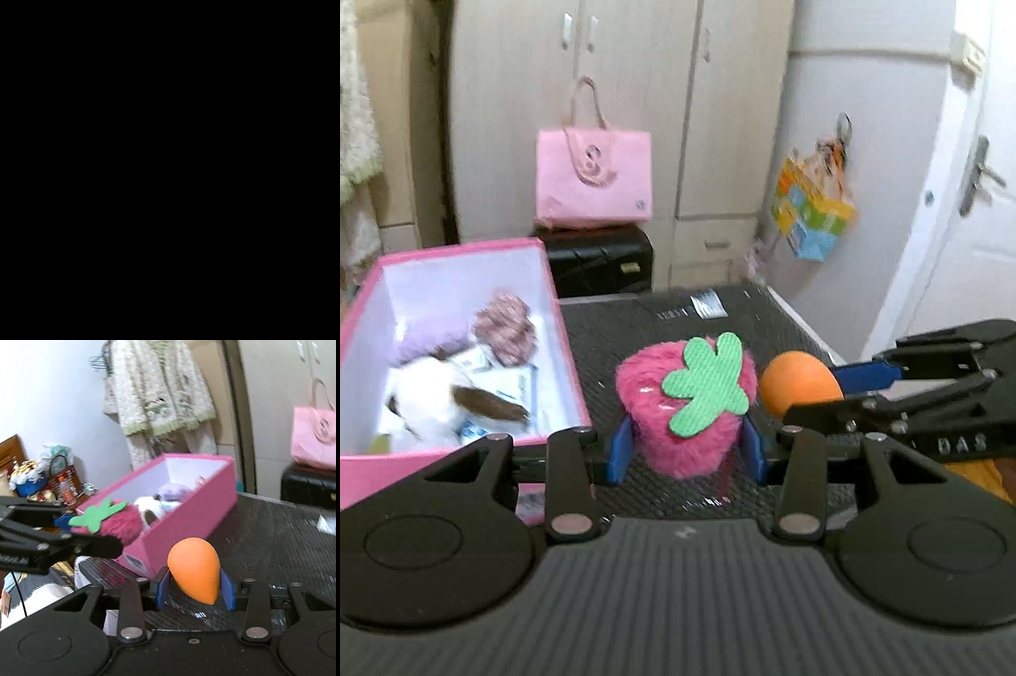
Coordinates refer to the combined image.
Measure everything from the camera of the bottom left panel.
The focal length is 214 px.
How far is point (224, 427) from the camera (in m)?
1.238
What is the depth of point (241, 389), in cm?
106.1
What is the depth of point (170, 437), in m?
1.439
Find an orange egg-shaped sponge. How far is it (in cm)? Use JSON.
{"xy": [195, 571], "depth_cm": 13.5}
